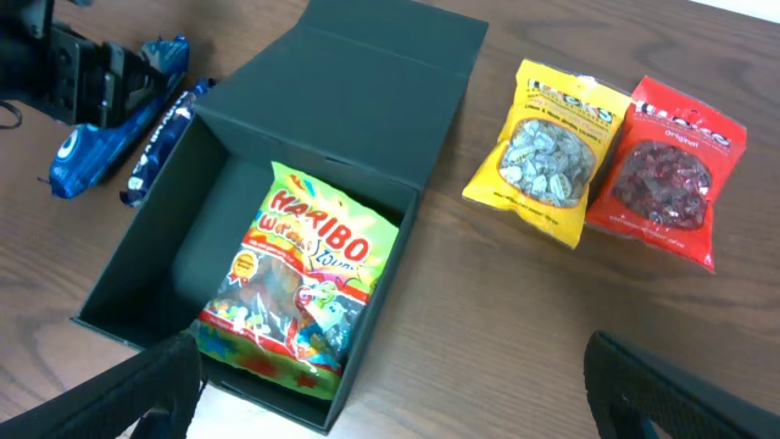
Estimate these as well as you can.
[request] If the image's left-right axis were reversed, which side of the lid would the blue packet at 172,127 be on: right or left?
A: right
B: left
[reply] A
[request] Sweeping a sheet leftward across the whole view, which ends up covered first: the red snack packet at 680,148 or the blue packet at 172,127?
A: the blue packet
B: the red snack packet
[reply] B
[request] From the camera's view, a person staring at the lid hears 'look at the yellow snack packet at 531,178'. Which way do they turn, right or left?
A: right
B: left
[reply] A
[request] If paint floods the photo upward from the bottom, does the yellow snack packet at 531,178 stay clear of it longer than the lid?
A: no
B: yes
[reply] A
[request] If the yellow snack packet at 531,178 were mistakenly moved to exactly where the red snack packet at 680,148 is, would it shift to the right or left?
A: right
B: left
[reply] A
